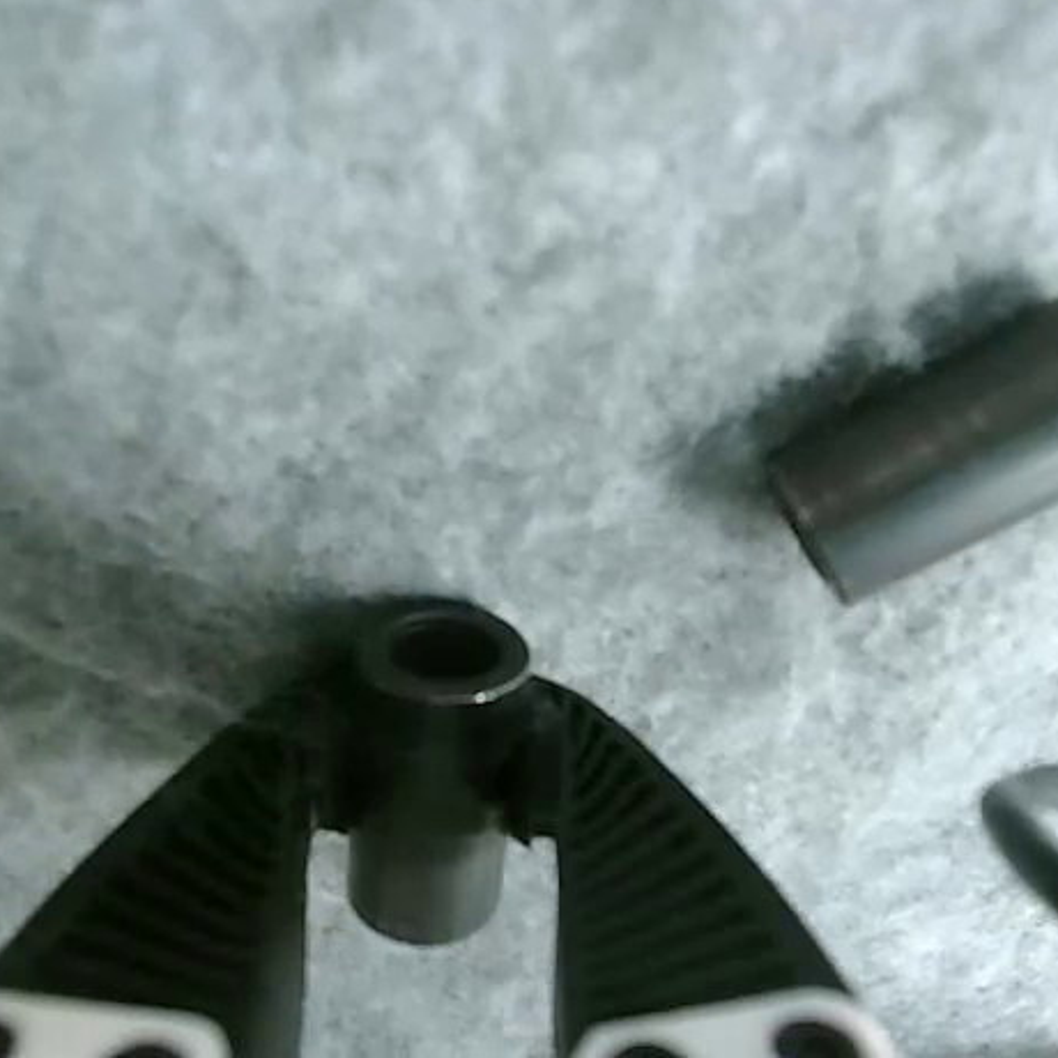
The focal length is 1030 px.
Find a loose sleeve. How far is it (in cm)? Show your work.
Location: (974, 442)
Opposite edges: (930, 361), (1018, 520)
Size in pixels = sqrt((1018 - 930)^2 + (520 - 361)^2) = 182 px
Actual size: about 1.7 cm
Depth = focal length * actual size / size in pixels = 1030 * 1.7 / 182 = 9.6 cm
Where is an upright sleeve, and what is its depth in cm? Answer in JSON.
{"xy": [424, 877], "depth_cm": 10.8}
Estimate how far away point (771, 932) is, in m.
0.084
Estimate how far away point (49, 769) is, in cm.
11.2
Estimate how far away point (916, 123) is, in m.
0.088
